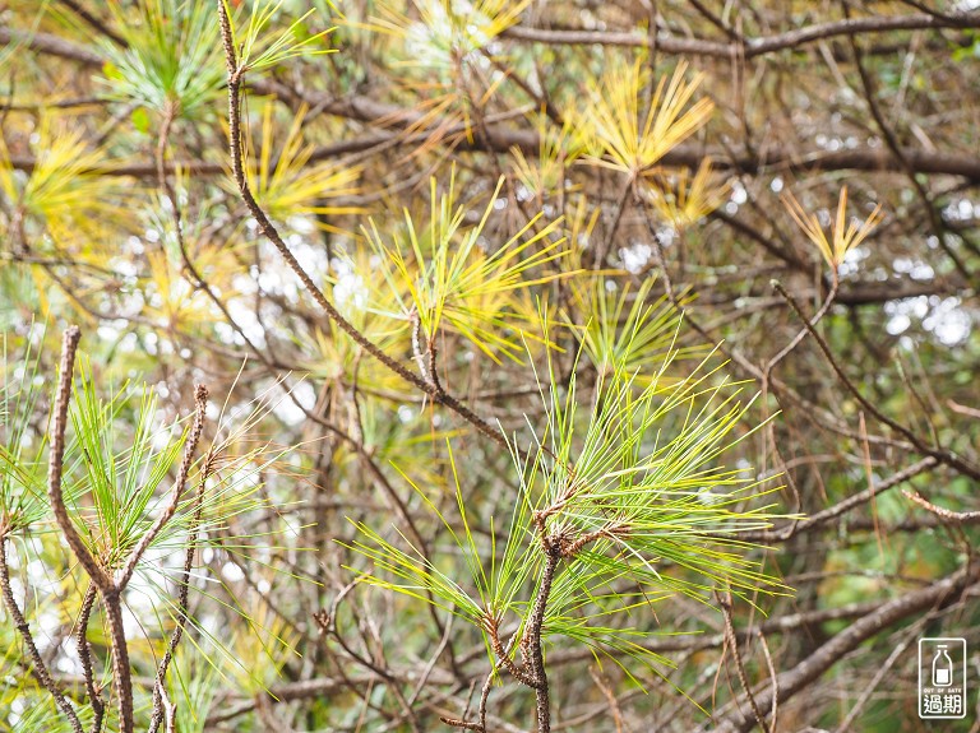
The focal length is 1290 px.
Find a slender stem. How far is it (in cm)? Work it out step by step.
Position in the image: (178, 487)
Edges: (121, 589), (206, 388)
Apparent span = sqrt((206 - 121)**2 + (589 - 388)**2) = 218 px
Real span ~ 11.0 cm
Distance from the camera = focal length * real span / apparent span = 1290 * 11.0 / 218 = 65.1 cm
